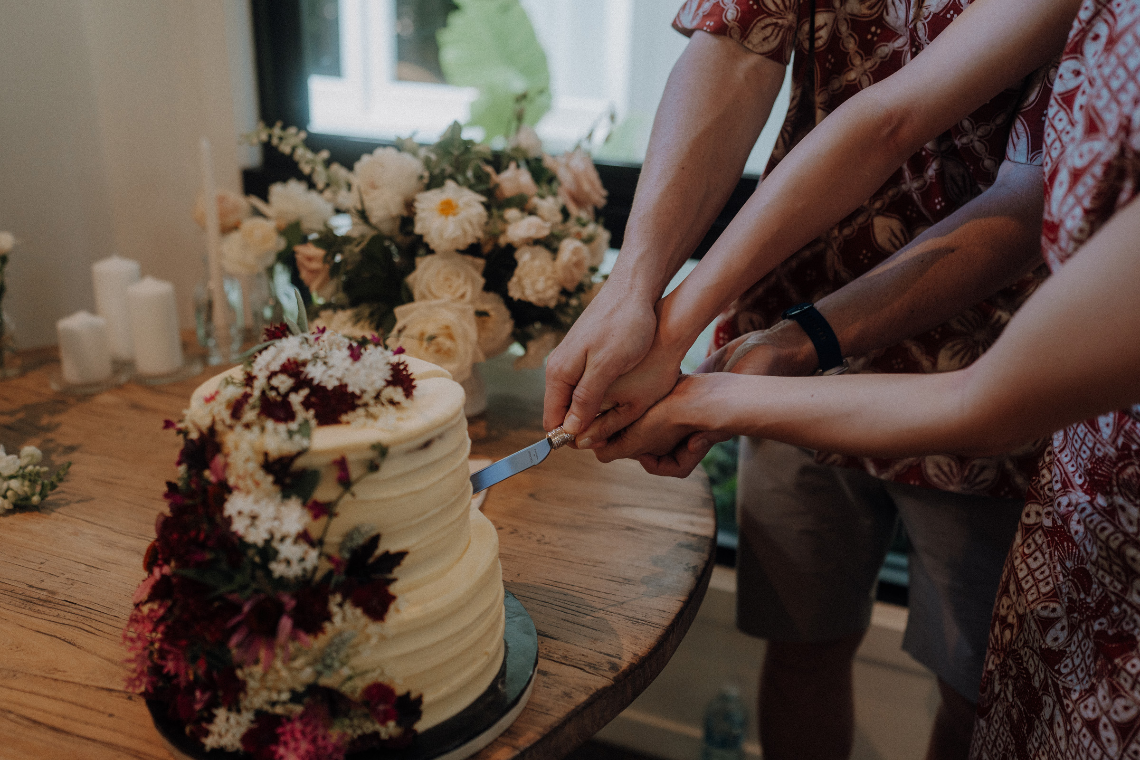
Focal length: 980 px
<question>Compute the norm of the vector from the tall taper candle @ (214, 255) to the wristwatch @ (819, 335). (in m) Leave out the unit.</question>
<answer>0.789</answer>
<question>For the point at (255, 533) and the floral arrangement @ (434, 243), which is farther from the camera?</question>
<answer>floral arrangement @ (434, 243)</answer>
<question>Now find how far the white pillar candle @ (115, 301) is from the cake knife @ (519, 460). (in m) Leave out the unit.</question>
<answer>0.731</answer>
